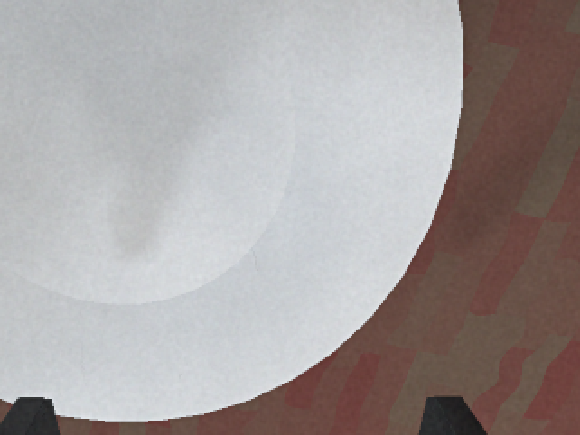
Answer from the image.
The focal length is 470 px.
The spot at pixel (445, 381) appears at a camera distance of 20 centimetres.
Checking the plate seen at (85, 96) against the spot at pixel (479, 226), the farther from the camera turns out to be the spot at pixel (479, 226).
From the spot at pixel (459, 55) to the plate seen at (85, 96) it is 11 centimetres.
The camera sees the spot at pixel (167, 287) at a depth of 17 centimetres.
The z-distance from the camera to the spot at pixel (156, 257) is 17 centimetres.
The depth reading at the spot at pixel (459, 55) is 14 centimetres.
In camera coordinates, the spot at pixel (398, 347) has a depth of 19 centimetres.
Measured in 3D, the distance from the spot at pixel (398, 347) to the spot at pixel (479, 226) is 6 centimetres.
